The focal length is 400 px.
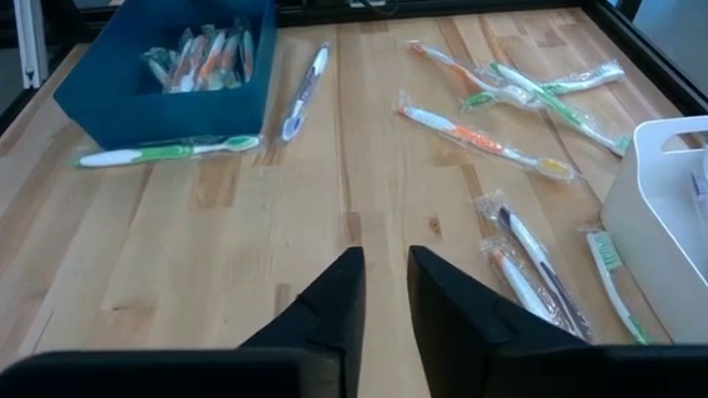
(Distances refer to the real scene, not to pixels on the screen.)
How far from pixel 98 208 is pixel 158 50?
0.825ft

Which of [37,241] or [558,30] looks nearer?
[37,241]

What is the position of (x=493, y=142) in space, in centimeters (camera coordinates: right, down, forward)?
(13.3, -5.4, 38.5)

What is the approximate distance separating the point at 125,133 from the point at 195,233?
0.460 ft

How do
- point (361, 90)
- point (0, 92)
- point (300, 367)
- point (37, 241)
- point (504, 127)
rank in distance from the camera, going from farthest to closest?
point (0, 92) → point (361, 90) → point (504, 127) → point (37, 241) → point (300, 367)

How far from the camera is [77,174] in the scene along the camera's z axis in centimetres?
39.4

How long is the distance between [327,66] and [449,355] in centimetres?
47.0

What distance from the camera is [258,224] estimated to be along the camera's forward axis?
1.121 feet

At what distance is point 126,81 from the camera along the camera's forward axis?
0.471 metres

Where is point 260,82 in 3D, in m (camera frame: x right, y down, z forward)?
(-0.093, -0.117, 0.405)

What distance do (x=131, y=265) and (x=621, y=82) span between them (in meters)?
0.525

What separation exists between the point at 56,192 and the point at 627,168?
483 mm

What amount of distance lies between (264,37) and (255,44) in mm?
87

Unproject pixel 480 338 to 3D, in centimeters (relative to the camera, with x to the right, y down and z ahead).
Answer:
(1.9, 2.1, 6.1)

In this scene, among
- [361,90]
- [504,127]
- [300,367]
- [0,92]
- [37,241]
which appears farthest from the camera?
[0,92]

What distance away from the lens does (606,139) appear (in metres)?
0.379

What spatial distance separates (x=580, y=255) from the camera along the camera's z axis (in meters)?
0.303

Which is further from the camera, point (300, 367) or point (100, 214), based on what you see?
point (100, 214)

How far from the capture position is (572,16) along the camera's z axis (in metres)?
0.552

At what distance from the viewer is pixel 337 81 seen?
1.567ft

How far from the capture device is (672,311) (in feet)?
0.828

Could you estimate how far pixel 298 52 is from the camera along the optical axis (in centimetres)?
52.6

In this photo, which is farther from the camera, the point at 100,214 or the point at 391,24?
the point at 391,24
